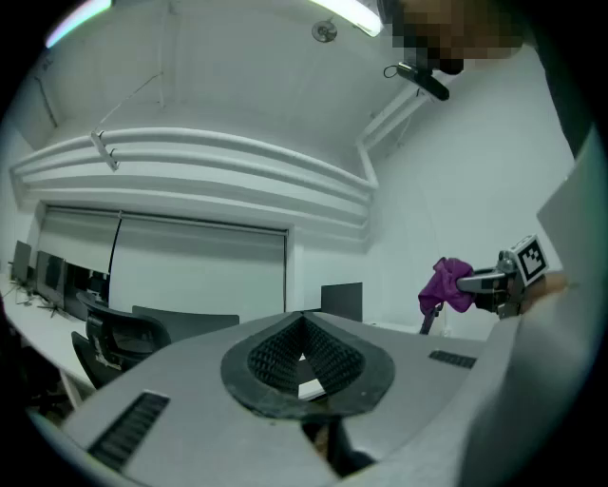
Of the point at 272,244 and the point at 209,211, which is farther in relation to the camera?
the point at 272,244

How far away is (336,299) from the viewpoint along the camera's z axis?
3.703 feet

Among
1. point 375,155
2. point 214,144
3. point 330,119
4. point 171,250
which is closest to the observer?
point 214,144

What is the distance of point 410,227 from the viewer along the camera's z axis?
53.30 inches

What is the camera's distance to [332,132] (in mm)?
1825

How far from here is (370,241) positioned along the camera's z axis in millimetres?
1756

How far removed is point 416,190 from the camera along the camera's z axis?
1308 millimetres

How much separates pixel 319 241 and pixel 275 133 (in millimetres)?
1487

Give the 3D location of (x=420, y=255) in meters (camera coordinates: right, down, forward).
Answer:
(1.204, 0.135, 1.229)

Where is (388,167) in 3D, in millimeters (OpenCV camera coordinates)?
(1159, -1018, 1660)

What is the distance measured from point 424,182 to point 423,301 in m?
1.62

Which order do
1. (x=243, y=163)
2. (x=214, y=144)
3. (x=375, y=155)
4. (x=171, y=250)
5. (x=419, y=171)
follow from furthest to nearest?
(x=375, y=155) → (x=419, y=171) → (x=171, y=250) → (x=243, y=163) → (x=214, y=144)

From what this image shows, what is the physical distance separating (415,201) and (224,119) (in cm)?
241.7

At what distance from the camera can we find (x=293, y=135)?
1.70 meters

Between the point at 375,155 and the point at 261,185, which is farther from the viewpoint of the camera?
the point at 375,155

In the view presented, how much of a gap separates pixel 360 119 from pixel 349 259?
197.9 cm

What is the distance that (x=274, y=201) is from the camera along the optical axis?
1337 mm

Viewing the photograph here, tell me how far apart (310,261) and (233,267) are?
2.360ft

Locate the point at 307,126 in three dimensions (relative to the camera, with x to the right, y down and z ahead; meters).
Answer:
(0.059, -1.654, 1.725)

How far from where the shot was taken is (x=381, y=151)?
1.77 m

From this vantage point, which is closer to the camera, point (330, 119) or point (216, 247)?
point (216, 247)

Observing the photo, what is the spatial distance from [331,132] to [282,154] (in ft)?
5.15

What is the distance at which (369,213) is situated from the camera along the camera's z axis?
1.84m
